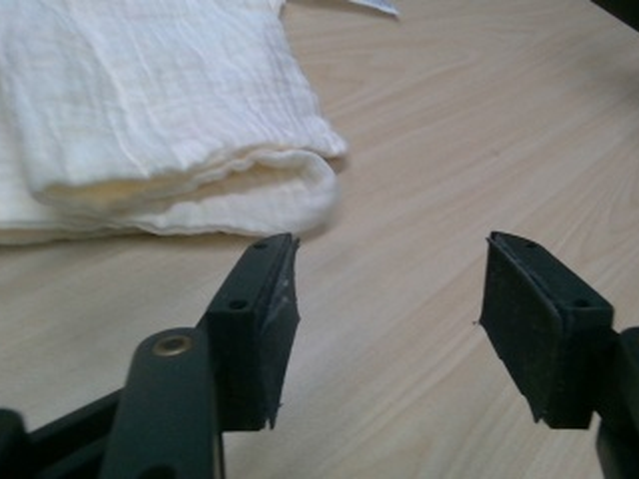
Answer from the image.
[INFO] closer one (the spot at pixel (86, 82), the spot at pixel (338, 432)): the spot at pixel (338, 432)
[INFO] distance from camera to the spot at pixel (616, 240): 23.7 cm
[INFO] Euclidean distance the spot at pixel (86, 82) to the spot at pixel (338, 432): 16.0 cm
